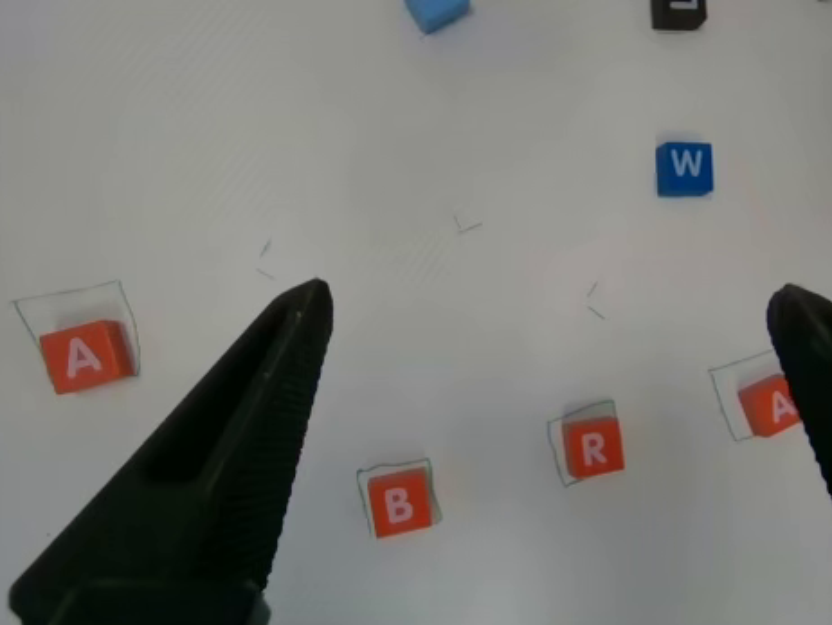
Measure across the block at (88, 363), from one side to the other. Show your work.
Real size ≈ 2.9 cm
Edge pixels: (78, 327), (95, 386)
Apparent size = √((95 − 78)² + (386 − 327)²) = 61 px
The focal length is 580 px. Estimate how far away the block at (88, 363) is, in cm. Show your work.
Depth = focal length × real size / apparent size = 580 × 2.9 / 61 = 27.6 cm
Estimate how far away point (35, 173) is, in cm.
29.1
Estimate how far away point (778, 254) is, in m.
0.366
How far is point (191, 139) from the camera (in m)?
0.305
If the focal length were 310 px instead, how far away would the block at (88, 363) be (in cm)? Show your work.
Depth = focal length × real size / apparent size = 310 × 2.9 / 61 = 14.7 cm
